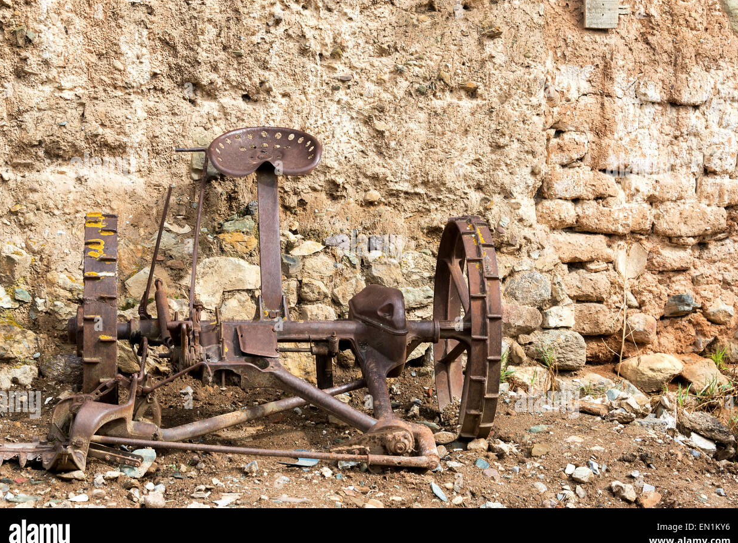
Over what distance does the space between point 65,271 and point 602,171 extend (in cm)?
318

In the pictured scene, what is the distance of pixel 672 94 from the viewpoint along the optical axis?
4483mm

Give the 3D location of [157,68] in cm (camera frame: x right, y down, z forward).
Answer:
(-111, -107, 380)

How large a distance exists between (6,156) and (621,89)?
11.6 feet

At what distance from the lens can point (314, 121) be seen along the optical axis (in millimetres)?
4015

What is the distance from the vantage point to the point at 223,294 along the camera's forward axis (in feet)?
12.9

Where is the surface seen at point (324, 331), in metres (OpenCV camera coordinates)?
(-0.20, 0.27, 3.27)

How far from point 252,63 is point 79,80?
2.92 feet

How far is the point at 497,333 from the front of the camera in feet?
10.1

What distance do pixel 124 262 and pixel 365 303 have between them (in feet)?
4.53

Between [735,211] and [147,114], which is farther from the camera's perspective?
[735,211]

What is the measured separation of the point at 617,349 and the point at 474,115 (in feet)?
5.79

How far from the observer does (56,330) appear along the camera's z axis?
372 cm

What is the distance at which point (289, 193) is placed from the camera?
4.04m

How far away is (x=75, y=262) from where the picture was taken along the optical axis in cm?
376

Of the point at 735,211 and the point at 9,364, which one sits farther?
the point at 735,211

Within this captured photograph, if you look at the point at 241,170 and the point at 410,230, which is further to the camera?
the point at 410,230

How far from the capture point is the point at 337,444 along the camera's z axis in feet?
10.5

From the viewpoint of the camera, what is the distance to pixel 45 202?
3729mm

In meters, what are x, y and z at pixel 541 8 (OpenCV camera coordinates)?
(1.02, -1.56, 4.28)

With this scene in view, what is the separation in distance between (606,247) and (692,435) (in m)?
1.33
